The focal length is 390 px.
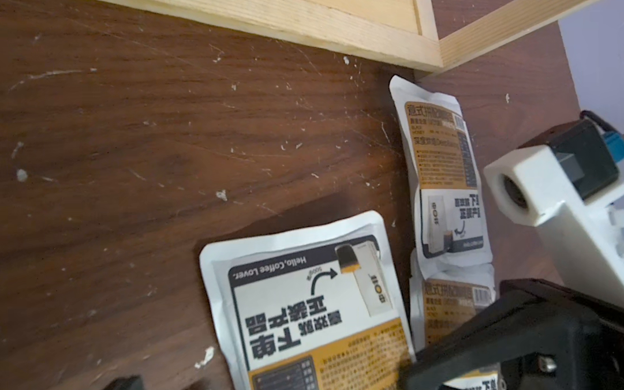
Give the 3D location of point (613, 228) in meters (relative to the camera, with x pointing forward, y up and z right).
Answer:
(0.181, -0.014, 0.142)

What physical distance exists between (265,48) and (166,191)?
88mm

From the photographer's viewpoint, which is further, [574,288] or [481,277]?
[481,277]

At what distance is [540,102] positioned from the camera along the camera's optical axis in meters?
0.427

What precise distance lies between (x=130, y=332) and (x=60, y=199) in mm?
52

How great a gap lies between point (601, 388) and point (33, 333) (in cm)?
22.4

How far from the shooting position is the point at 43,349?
5.31 inches

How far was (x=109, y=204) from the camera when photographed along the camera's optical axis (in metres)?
0.150

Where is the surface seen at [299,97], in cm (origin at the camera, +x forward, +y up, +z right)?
(21.2, 5.1, -0.6)

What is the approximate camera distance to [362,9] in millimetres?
220

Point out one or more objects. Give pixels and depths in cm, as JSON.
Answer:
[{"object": "back pouch", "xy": [443, 174], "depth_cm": 25.2}]

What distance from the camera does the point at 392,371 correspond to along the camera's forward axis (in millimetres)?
196

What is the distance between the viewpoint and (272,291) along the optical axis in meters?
0.180

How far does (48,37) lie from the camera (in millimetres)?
142

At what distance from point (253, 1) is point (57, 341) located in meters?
0.145

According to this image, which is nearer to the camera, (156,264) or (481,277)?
(156,264)

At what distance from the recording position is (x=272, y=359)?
0.569 ft

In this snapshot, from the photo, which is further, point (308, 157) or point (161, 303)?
point (308, 157)
